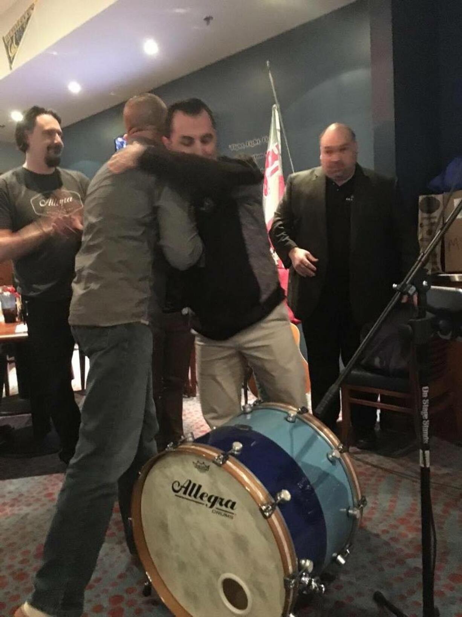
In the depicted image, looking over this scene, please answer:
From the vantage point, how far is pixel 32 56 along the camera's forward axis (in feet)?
12.8

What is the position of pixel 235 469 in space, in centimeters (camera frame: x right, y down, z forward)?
(1, 36, 120)

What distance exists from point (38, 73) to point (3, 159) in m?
2.82

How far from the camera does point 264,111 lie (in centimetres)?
386

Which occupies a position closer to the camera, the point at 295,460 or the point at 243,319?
the point at 295,460

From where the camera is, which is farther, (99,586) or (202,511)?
(99,586)

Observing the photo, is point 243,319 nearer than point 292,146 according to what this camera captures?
Yes

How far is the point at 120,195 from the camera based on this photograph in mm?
1297

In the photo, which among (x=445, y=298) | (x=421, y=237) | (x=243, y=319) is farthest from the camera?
(x=421, y=237)

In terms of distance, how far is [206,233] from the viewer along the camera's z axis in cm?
148

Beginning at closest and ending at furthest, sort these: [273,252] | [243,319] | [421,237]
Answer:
[243,319]
[421,237]
[273,252]

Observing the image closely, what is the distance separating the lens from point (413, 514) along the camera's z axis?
199cm

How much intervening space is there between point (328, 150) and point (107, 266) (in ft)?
4.77

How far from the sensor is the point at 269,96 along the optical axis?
3.80 meters

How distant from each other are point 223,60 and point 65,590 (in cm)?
378

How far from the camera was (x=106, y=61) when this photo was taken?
403 cm

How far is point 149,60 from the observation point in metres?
4.03

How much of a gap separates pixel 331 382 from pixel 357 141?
5.18ft

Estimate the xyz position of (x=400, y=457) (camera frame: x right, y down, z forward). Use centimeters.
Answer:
(79, 70, 250)

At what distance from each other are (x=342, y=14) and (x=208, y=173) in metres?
2.52

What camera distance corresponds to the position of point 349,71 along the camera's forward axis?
3.28m

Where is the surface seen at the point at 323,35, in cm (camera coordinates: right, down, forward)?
(59, -174, 338)

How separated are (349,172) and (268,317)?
3.81 ft
